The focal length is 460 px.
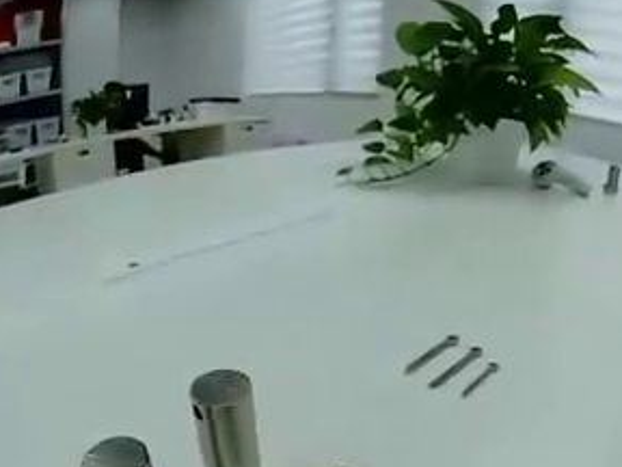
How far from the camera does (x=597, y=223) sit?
0.603 m

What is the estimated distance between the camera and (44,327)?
0.305 metres

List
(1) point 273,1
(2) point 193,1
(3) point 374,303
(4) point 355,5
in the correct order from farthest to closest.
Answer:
(2) point 193,1 → (1) point 273,1 → (4) point 355,5 → (3) point 374,303

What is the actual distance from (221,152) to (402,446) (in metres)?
3.328

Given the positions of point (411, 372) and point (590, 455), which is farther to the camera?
point (411, 372)

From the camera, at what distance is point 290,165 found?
98.0 centimetres

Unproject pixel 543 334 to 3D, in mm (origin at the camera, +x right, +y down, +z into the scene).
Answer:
(163, 65, 286)

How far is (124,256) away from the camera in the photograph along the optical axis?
450 millimetres

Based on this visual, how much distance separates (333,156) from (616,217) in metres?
0.657

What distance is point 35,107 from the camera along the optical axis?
168.84 inches

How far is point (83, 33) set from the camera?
14.821ft

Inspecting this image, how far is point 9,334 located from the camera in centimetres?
29.4

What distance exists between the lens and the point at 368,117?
3.184m

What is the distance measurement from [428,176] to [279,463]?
763 millimetres

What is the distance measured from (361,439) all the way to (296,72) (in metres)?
3.788

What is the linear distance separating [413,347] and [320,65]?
349.0 centimetres

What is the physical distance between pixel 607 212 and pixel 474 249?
43.4cm

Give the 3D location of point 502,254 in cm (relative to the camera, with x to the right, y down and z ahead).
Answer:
(19.8, 1.6, 44.6)

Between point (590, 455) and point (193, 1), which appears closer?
point (590, 455)

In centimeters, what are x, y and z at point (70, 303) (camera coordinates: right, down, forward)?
(-20.4, 5.0, 34.4)

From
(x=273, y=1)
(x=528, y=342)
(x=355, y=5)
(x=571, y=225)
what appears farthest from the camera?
(x=273, y=1)

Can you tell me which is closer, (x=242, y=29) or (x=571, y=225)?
(x=571, y=225)

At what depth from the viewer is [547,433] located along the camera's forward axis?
0.190 meters
